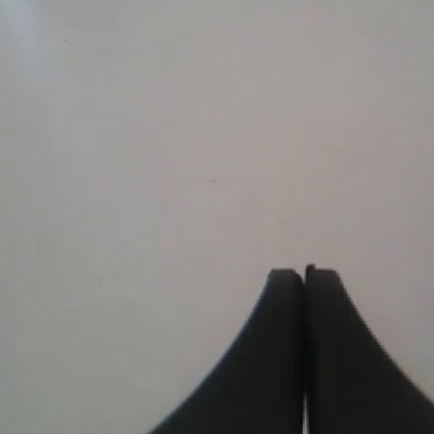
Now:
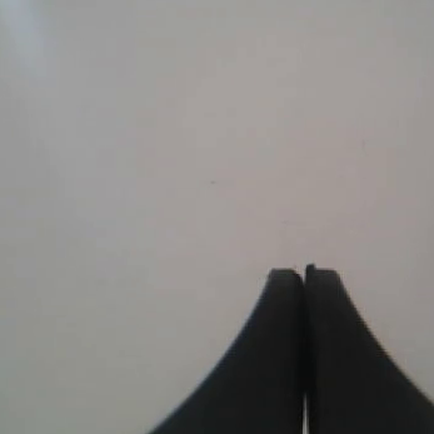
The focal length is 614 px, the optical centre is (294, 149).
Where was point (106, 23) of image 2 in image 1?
[106, 20]
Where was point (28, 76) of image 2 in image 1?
[27, 73]
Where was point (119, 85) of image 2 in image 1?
[118, 82]
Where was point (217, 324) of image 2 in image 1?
[213, 322]
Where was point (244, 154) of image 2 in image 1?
[243, 152]
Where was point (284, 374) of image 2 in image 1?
on the gripper
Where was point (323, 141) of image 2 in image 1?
[322, 140]
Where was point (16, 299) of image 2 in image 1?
[13, 295]
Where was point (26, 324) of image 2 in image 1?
[22, 320]
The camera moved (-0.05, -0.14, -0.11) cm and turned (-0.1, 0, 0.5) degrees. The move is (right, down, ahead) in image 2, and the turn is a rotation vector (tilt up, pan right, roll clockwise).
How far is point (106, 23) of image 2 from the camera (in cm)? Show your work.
Match in image 1: (106, 20)
Lens distortion: small
Without the rotation = (106, 20) rotated by (0.1, 0, -0.5) degrees = (105, 21)
Parallax in y = 21 - 23 = -2 px, too small to triangulate
Depth ~ 45.6 cm
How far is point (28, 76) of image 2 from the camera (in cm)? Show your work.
Match in image 1: (27, 73)
Lens distortion: small
Without the rotation = (27, 73) rotated by (0.1, 0, -0.5) degrees = (26, 74)
Parallax in x = 26 - 28 = -2 px, too small to triangulate
Depth ~ 40.6 cm
